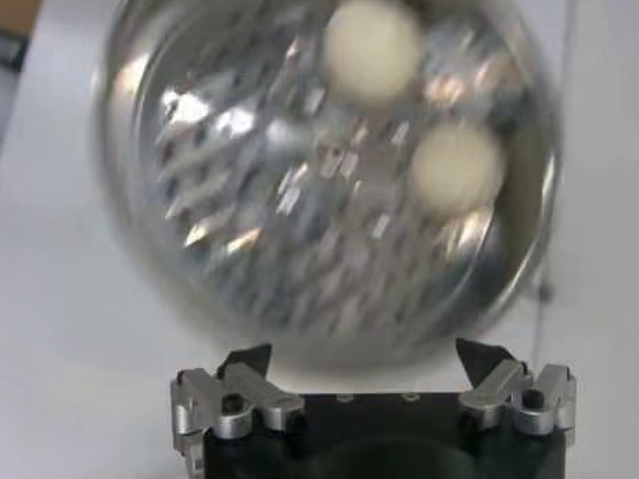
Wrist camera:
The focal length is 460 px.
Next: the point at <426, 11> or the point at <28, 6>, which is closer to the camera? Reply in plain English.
Should be the point at <426, 11>.
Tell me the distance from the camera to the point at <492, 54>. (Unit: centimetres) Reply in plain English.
33.7 centimetres.
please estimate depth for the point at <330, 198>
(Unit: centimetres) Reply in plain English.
That's 34.3 centimetres.
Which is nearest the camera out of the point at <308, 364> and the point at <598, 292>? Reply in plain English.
Going with the point at <308, 364>.
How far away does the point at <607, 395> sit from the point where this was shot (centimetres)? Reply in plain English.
Roughly 51.9 centimetres.
